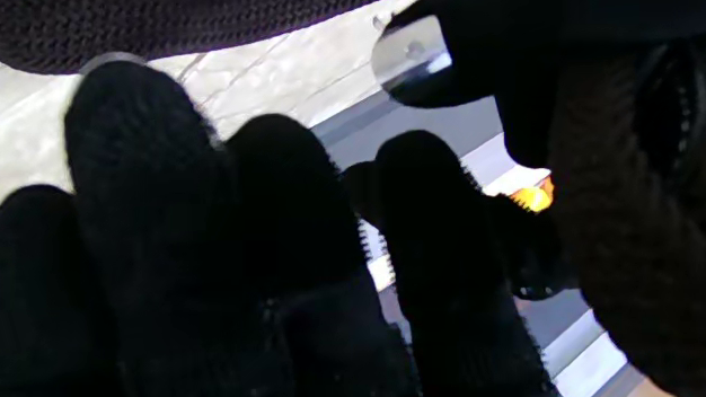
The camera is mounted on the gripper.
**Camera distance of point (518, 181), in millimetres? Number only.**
498

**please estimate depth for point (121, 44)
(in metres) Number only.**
0.219

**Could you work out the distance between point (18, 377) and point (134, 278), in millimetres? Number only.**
23

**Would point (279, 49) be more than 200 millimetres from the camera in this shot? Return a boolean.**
true

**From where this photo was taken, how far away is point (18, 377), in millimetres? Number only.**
87

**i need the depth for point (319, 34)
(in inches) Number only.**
14.4

